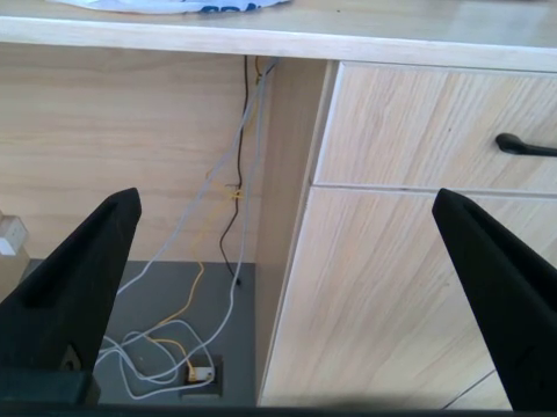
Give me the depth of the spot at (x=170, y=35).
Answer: Somewhere near 9.0 inches.
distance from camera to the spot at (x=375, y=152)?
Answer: Its depth is about 12.7 inches.
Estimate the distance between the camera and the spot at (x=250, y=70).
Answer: I'd estimate 32.1 inches.
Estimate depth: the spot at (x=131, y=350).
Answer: 42.8 inches.
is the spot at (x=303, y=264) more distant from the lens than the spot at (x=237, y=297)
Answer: no
